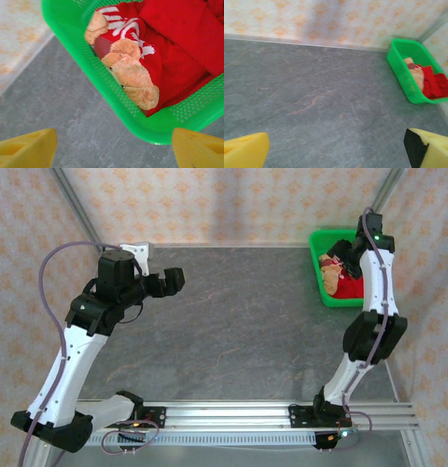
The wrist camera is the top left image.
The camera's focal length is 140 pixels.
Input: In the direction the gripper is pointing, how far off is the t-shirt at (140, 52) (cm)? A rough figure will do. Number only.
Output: 14
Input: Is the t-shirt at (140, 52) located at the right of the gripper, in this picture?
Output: yes
